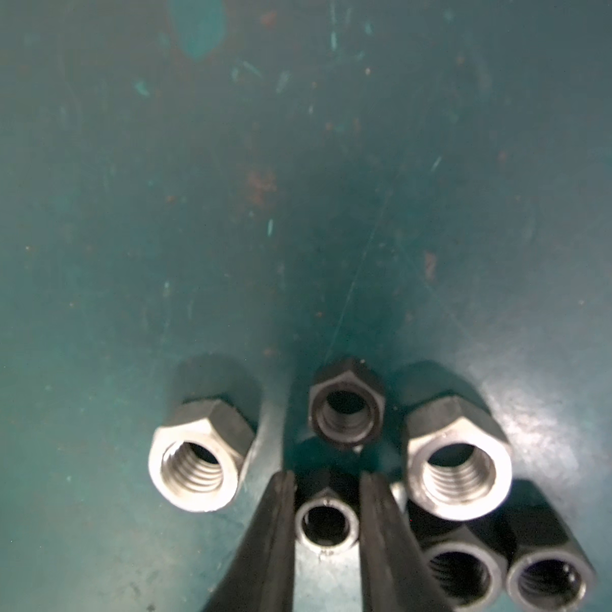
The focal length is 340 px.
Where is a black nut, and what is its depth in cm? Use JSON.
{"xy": [348, 389], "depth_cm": 8.0}
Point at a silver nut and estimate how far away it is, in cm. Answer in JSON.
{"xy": [328, 493], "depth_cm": 8.7}
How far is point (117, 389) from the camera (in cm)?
10.0
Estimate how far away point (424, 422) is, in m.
0.083
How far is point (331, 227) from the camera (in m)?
0.082
